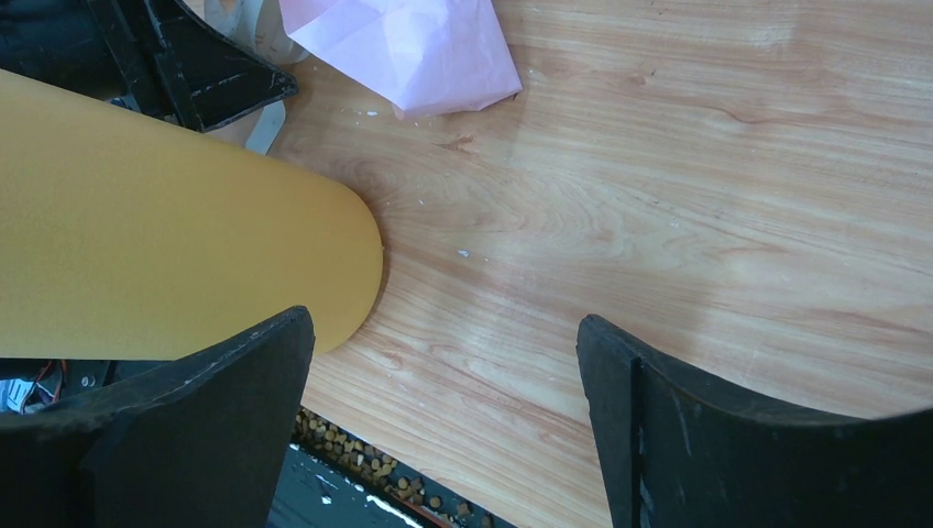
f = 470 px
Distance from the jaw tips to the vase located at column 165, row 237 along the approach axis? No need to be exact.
~4cm
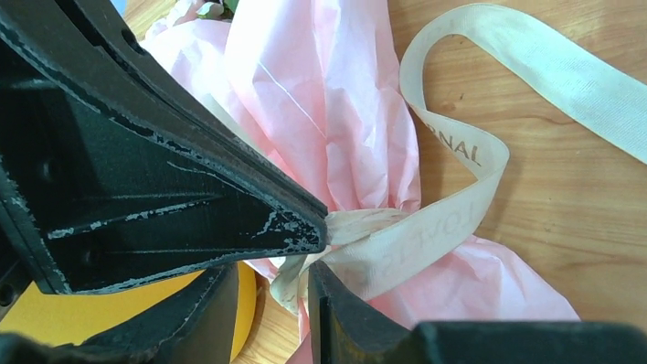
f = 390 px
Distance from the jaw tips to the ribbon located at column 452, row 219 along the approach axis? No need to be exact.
~2cm
